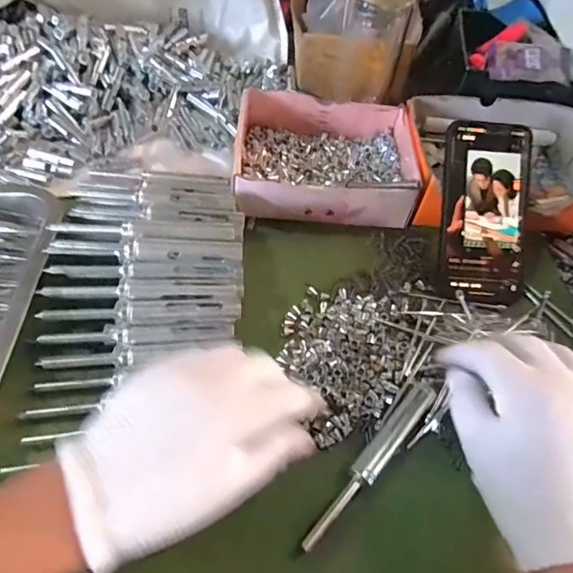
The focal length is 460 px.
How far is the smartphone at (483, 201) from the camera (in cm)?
41.7
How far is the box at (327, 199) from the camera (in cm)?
47.9
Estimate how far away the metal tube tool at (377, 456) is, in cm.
32.7
